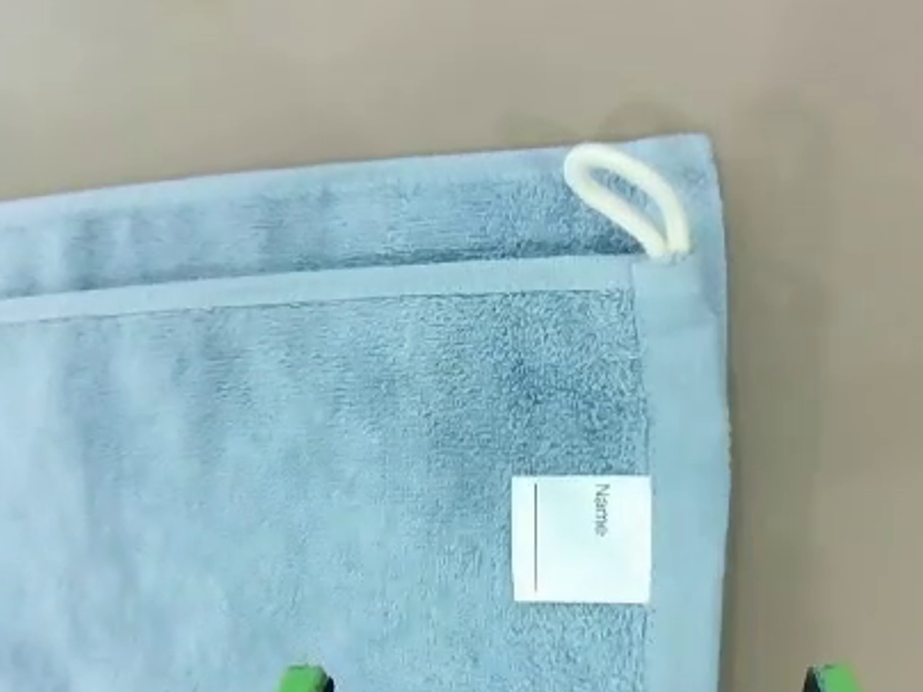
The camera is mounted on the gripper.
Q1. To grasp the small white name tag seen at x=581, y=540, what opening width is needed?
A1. 3.5 centimeters

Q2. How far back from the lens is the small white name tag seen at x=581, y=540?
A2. 20.7 centimeters

